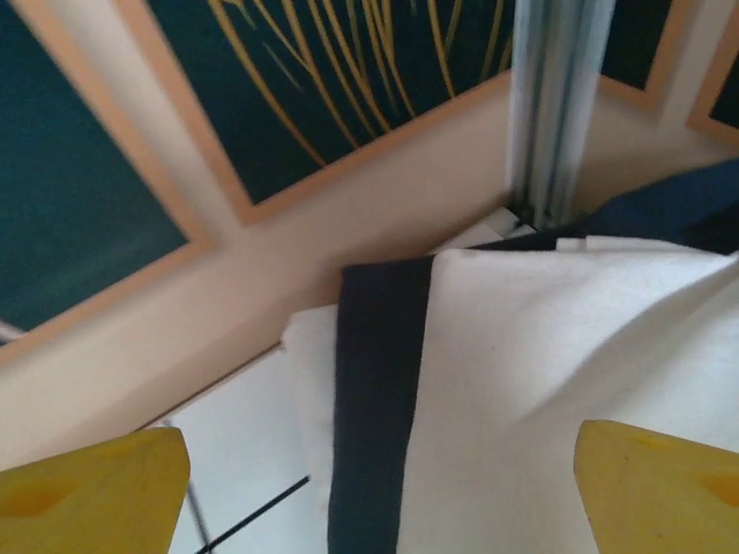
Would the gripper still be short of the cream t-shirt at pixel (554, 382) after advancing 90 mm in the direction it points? nope
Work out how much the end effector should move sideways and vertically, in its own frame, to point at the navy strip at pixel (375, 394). The sideways and vertical offset from the gripper's axis to the navy strip at pixel (375, 394) is 1 mm to the right and 70 mm down.
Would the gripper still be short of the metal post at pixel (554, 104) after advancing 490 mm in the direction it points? nope
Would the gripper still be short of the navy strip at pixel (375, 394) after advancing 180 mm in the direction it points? nope
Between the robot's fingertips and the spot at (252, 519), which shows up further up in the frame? The robot's fingertips are further up in the frame.
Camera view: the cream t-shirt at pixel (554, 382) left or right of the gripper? Right for the cream t-shirt at pixel (554, 382).
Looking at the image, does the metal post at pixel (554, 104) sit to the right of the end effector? yep
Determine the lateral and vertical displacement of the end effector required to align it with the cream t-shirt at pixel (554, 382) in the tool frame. The gripper should go 64 mm to the right and 32 mm down.
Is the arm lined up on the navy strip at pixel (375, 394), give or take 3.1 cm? nope
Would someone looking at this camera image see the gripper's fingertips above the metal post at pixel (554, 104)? Nope.
